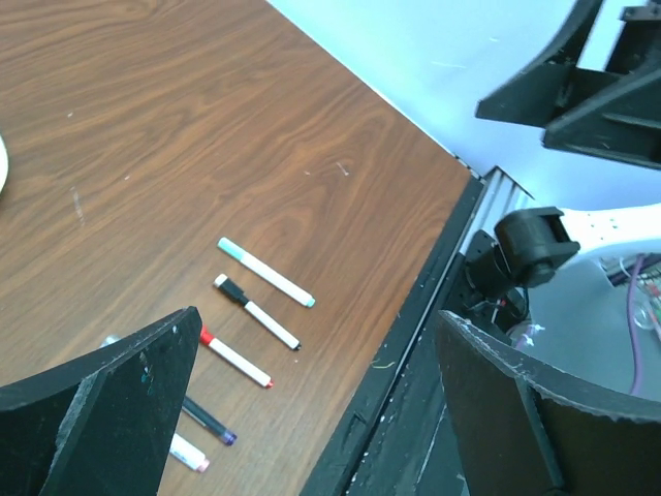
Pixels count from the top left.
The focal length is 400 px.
In the photo, the white pen @ [225, 245] is found to the left of the gripper.
The white pen @ [225, 245] sits 0.437 metres from the camera.
